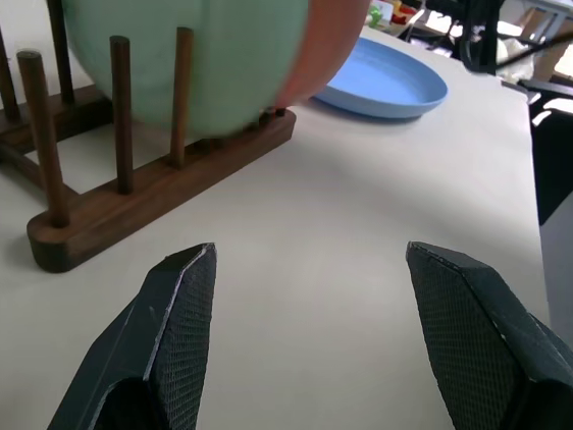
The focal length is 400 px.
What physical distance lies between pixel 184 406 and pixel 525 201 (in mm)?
358

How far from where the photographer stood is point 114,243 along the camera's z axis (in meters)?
0.20

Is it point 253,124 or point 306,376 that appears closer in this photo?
point 306,376

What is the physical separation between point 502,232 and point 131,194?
10.16 inches

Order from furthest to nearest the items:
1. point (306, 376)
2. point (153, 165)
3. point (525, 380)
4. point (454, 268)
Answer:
point (153, 165) > point (306, 376) > point (454, 268) > point (525, 380)

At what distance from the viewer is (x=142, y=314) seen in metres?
0.07

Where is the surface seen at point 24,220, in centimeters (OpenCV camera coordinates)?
(-13.3, 0.3, 20.0)

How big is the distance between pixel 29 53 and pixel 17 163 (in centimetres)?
10.2

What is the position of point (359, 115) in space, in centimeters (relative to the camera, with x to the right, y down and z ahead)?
(7.1, -9.8, 39.8)

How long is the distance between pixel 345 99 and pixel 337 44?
0.517ft

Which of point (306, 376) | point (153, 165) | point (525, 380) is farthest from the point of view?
point (153, 165)

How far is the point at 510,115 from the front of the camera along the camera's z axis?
1.654 feet

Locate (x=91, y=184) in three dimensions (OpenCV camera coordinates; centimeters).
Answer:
(-11.5, -1.8, 23.4)

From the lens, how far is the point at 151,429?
6.1 cm

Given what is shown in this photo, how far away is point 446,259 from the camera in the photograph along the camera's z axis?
0.280 feet

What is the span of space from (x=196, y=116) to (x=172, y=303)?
0.576 ft

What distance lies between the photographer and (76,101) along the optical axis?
264mm

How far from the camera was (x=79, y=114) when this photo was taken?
0.26 meters

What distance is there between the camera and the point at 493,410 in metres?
0.07

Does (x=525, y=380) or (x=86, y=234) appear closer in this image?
(x=525, y=380)

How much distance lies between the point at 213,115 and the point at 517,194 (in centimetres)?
27.5

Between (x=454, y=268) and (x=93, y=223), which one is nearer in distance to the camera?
(x=454, y=268)

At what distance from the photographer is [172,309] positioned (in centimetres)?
6.9
